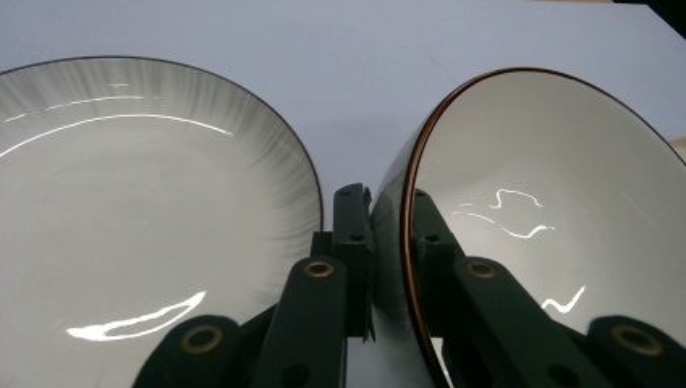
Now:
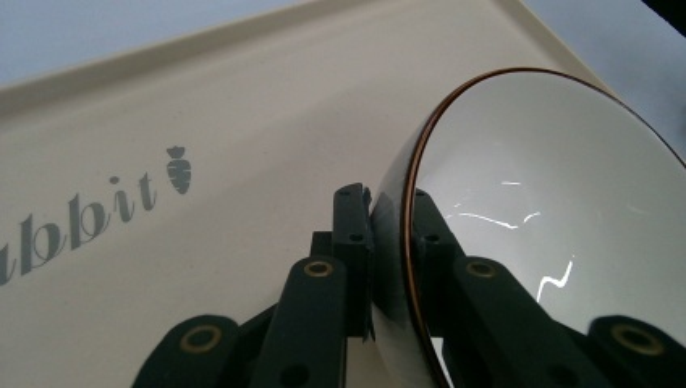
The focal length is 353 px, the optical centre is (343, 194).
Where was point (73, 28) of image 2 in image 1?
hidden
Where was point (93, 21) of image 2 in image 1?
hidden
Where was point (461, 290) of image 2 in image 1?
on the gripper
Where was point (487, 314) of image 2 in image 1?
on the gripper
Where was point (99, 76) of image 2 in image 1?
hidden
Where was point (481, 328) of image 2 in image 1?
on the gripper
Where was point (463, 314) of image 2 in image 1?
on the gripper
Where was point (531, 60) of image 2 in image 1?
out of view
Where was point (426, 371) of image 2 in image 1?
on the gripper
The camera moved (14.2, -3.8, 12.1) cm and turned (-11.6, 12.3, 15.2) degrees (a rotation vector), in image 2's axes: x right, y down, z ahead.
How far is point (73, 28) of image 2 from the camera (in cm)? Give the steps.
Match in image 1: hidden, so can't triangulate
Depth ≈ 14.5 cm
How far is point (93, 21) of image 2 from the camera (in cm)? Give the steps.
Match in image 1: hidden, so can't triangulate
Depth ≈ 14.9 cm
